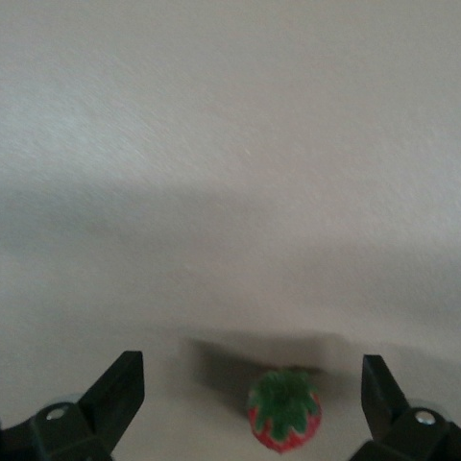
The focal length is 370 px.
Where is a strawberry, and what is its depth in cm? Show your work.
Position in the image: (283, 400)
Opposite edges: (250, 418), (319, 401)
Span in pixels = √((319 − 250)² + (418 − 401)²) = 71 px
True span ≈ 2.9 cm
Depth = focal length × true span ÷ span in pixels = 370 × 2.9 ÷ 71 = 15.1 cm
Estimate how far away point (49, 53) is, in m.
0.165
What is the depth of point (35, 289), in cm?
17.4
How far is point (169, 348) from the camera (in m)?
0.172
